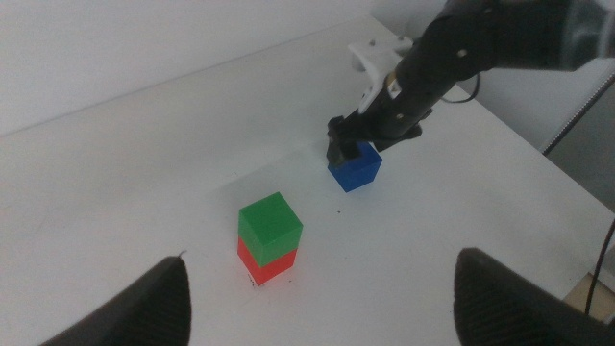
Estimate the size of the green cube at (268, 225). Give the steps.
Actual size ≈ 6.7 cm
Edges: (255, 202), (284, 254)
Apparent size = √((284 − 255)² + (254 − 202)²) = 60 px
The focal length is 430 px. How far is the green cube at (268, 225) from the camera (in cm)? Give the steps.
Distance = focal length × actual size / apparent size = 430 × 6.7 / 60 = 48.0 cm
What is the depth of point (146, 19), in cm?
60.6
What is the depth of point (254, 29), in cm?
73.3
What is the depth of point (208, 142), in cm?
63.9
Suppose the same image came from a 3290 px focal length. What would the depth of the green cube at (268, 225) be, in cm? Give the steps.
Distance = focal length × actual size / apparent size = 3290 × 6.7 / 60 = 367.4 cm
